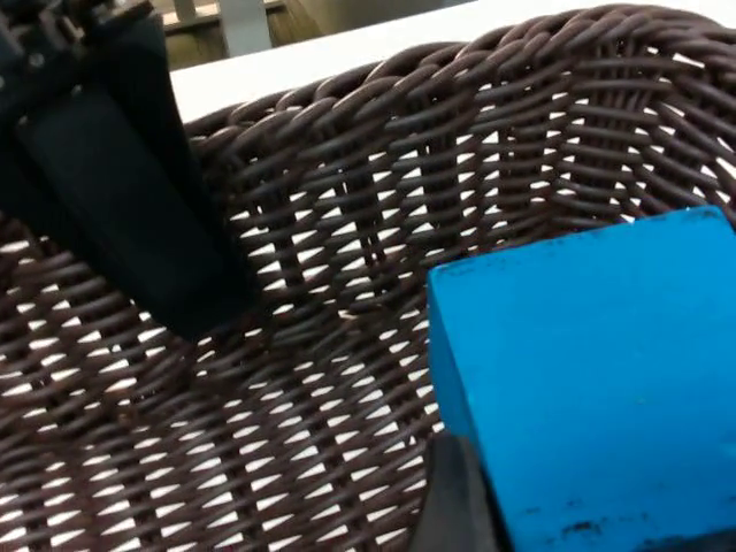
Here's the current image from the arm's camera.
<question>Give me the range from the camera to the spot at (316, 40). Measure in centimeters. Digits only.</question>
<answer>57.6</answer>
<question>Give me the range from the camera to the spot at (136, 269). Measure in centimeters. Digits only.</question>
<answer>16.7</answer>
<question>Give me the range from the camera to the spot at (93, 137). Measure in centimeters. Digits only.</question>
<answer>14.0</answer>
<question>Give me the range from the camera to the spot at (150, 291). Measure in centimeters. Digits only.</question>
<answer>17.2</answer>
<question>Give me the range from the camera to the spot at (91, 251). Measure in centimeters. Digits only.</question>
<answer>16.5</answer>
<question>Give me the range from the camera to the spot at (56, 109). Measure in centimeters. Digits only.</question>
<answer>13.3</answer>
<question>Need depth of the spot at (107, 267) from the camera. Measure in centimeters. Digits only.</question>
<answer>16.8</answer>
